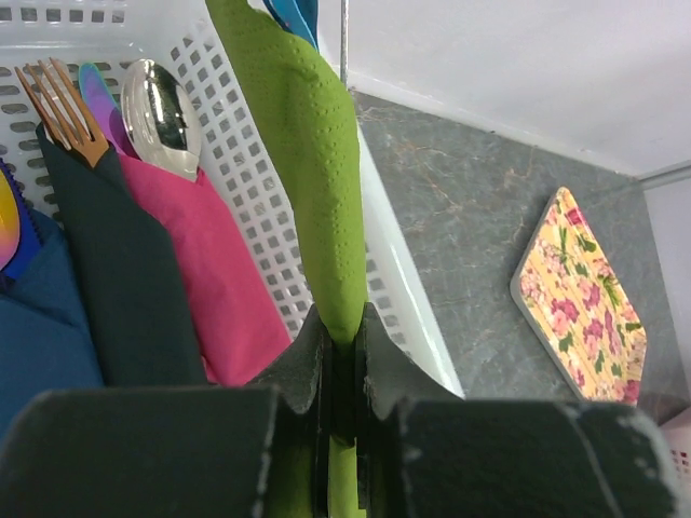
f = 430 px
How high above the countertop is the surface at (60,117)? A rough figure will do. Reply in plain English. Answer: Relative to the countertop, the height of the surface at (60,117) is 2 centimetres.
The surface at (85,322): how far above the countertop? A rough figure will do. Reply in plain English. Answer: The surface at (85,322) is 2 centimetres above the countertop.
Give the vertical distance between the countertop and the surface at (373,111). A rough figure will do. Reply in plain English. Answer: Measured up from the countertop, the surface at (373,111) is at 0 centimetres.
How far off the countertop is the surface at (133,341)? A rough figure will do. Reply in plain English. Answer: Relative to the countertop, the height of the surface at (133,341) is 3 centimetres.
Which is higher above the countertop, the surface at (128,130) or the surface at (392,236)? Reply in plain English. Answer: Of the surface at (128,130) and the surface at (392,236), the surface at (392,236) is higher.
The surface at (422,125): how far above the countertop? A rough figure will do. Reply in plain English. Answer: Measured up from the countertop, the surface at (422,125) is at 0 centimetres.
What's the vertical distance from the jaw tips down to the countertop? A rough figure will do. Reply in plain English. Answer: To bring its tips level with the countertop, the hand must descend 14 centimetres.
